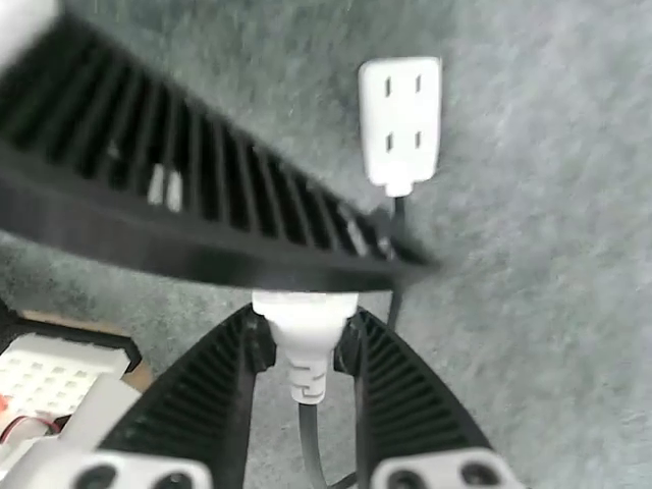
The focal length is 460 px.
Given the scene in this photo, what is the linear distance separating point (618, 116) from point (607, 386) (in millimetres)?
158

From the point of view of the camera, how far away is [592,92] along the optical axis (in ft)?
0.663

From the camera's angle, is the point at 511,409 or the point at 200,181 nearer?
the point at 200,181

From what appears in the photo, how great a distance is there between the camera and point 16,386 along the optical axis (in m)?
0.231

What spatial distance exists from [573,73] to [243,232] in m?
0.194

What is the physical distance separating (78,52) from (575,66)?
0.658ft

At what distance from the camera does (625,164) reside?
8.52 inches

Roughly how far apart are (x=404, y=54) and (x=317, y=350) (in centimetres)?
13.4

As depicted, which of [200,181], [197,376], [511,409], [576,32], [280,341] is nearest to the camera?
[200,181]

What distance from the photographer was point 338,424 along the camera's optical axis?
27.2cm

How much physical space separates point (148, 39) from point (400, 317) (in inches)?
6.88

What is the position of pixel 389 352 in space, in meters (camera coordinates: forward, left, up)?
(0.105, -0.012, -0.025)

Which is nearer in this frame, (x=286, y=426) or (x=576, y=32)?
(x=576, y=32)

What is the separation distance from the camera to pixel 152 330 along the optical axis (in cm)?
24.2

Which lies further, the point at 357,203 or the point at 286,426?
the point at 286,426

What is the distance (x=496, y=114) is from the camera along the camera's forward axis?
0.670 feet

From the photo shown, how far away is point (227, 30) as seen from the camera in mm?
186

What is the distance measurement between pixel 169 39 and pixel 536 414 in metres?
0.278

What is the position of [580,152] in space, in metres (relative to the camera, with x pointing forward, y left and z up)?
(0.213, -0.113, 0.043)

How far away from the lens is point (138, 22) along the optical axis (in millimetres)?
184

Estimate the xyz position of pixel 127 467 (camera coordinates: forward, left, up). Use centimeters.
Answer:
(7.2, 3.2, -3.5)

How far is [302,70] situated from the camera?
7.62 inches

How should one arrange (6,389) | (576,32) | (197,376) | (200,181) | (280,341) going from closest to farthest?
(200,181)
(197,376)
(280,341)
(576,32)
(6,389)
